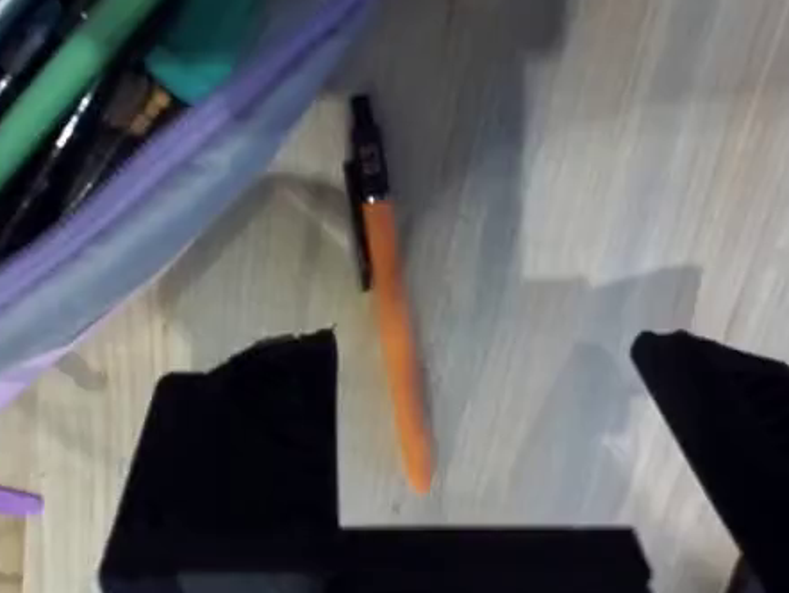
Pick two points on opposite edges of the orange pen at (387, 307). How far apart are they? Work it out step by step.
True span ≈ 14.5 cm
Endpoints: (351, 98), (420, 492)
Span in the image = √((420 − 351)² + (492 − 98)²) = 400 px
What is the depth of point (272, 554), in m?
0.120
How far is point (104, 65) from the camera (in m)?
0.163
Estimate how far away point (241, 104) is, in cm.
12.3
